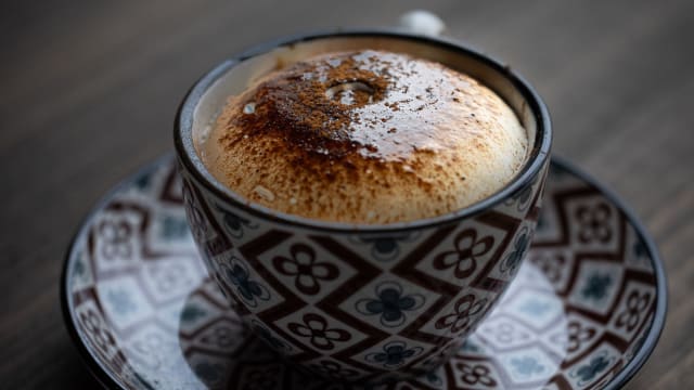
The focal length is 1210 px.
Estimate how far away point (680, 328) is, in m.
0.344
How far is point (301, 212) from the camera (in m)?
0.282
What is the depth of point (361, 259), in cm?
27.4
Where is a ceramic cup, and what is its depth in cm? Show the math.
Location: (360, 265)
Edges: (188, 213), (523, 256)
Apparent size = sqrt((523 - 188)^2 + (256 - 213)^2) = 338 px
True size: about 8.0 cm
Distance from the camera = focal length * true size / apparent size = 1210 * 8.0 / 338 = 28.6 cm
